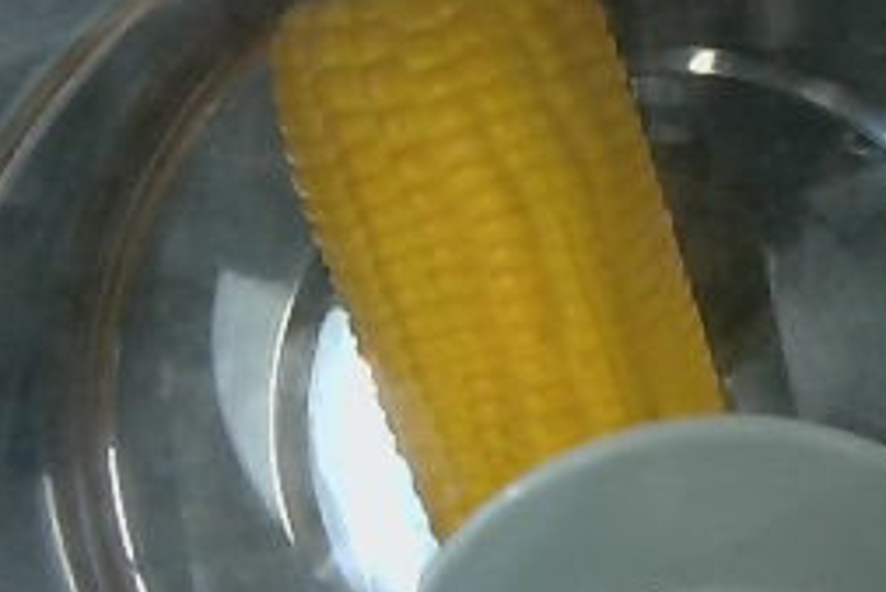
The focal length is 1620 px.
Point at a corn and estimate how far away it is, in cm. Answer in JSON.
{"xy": [467, 141], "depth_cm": 22.3}
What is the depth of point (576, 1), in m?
0.233
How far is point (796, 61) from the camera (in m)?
0.273
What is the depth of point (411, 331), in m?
0.231
